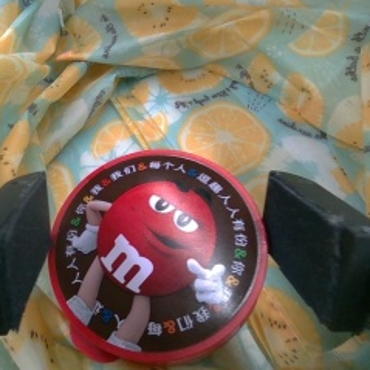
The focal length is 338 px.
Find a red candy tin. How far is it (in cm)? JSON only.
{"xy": [158, 257], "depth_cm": 9.2}
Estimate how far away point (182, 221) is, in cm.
9.6
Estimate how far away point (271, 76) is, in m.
0.196
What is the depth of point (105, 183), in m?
0.093
